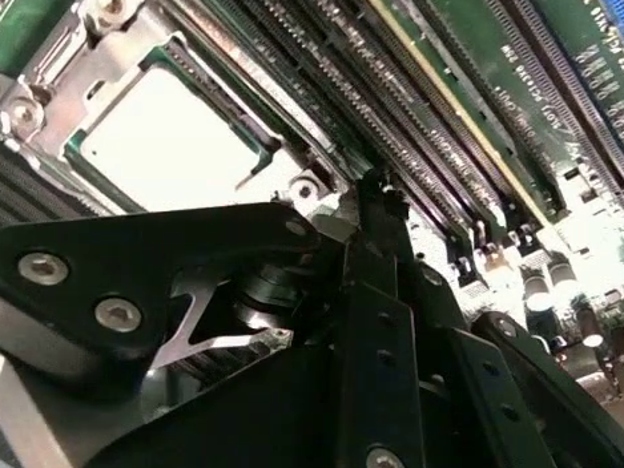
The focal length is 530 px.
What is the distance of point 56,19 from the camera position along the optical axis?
0.464 ft

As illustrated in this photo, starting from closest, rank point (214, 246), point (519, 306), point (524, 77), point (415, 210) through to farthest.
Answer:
point (214, 246) < point (524, 77) < point (415, 210) < point (519, 306)

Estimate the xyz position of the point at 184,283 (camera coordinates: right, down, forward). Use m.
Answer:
(-0.022, 0.009, 0.091)

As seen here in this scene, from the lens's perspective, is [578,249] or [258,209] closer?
[258,209]

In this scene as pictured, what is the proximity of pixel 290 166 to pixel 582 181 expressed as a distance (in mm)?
83

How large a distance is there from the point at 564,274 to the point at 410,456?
119mm

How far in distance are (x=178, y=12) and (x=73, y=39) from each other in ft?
0.097

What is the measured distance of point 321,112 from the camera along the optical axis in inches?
5.69

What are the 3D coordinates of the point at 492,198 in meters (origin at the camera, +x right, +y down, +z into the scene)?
(0.053, -0.010, 0.151)

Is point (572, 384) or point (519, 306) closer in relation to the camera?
point (572, 384)

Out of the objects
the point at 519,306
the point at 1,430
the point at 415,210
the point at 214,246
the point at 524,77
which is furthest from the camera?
the point at 519,306

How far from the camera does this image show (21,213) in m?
0.184

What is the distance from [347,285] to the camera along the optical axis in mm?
100

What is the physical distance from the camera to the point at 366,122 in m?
0.144

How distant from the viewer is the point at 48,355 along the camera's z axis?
0.228 feet

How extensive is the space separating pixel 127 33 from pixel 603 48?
0.387 ft

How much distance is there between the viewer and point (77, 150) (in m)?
0.160

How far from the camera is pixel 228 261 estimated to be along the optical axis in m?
0.097

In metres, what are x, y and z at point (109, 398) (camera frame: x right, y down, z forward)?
(-0.028, 0.023, 0.073)

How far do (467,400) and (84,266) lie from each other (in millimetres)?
62

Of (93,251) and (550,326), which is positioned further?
(550,326)

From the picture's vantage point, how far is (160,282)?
0.269ft
